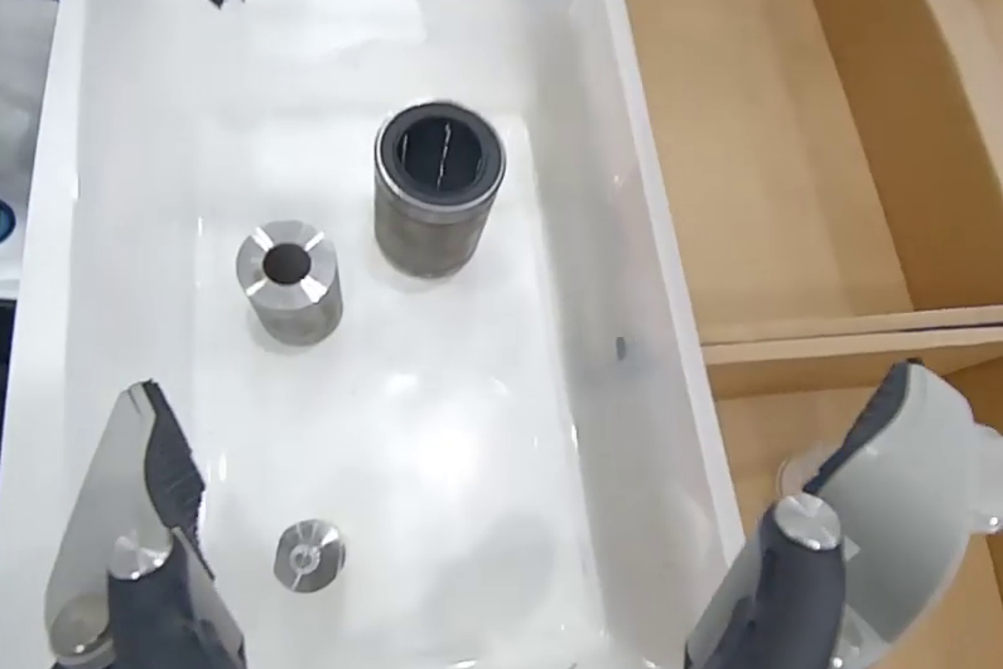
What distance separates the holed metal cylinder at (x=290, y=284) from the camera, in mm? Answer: 246
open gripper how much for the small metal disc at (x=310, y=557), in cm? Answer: 2.4
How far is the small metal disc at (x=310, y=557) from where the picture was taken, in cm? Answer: 20.9
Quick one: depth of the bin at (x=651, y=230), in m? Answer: 0.213
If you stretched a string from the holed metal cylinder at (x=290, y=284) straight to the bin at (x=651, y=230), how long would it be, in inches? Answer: 5.7
